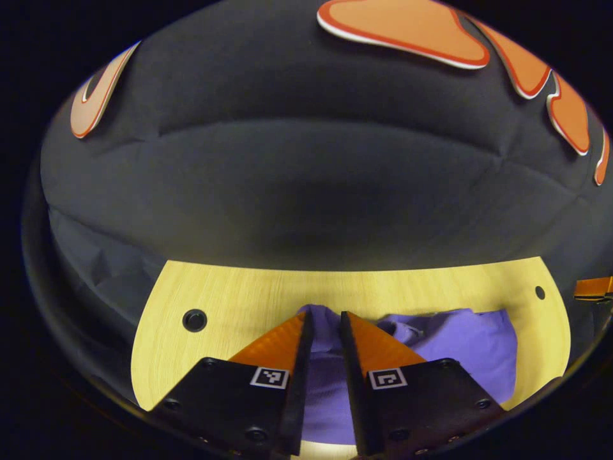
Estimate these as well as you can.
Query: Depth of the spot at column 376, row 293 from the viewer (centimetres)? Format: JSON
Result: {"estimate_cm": 37.2}
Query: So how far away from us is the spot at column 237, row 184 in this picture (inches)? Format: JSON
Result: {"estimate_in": 9.3}
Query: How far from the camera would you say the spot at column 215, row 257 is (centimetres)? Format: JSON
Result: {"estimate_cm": 40.2}
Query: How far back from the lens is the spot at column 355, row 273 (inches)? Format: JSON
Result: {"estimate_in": 16.3}
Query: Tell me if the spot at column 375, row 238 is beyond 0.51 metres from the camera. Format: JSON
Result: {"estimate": false}
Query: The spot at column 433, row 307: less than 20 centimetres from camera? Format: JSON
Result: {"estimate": false}
